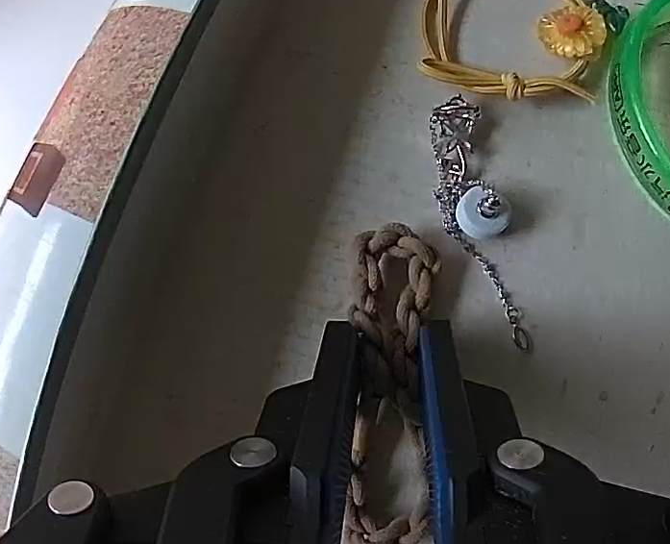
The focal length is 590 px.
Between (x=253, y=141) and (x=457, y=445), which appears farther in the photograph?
(x=253, y=141)

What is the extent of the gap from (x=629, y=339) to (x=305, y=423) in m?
0.083

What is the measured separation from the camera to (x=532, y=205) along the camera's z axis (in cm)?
13.5

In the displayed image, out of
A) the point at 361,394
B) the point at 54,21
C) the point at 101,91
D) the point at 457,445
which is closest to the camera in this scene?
the point at 457,445

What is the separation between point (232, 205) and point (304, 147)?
2.3 centimetres

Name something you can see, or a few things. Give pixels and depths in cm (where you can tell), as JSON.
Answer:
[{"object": "tan braided cord bracelet", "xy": [395, 281]}, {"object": "flower", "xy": [482, 31], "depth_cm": 14.5}, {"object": "silver chain", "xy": [472, 194]}]

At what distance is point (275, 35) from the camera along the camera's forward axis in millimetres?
149

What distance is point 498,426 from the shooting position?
0.091m

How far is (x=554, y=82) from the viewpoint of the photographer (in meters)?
0.131

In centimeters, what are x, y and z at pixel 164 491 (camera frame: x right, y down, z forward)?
(-2.5, 3.3, 8.2)

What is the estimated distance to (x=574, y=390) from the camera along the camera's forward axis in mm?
127

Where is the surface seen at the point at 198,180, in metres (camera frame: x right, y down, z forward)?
(-0.033, -0.021, 0.140)

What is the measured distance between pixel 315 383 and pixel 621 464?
0.078 m

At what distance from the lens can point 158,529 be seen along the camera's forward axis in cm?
7.5

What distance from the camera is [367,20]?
0.486ft

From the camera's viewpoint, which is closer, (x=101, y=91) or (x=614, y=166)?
(x=614, y=166)

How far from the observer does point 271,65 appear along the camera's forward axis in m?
0.148

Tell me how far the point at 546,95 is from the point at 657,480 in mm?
102
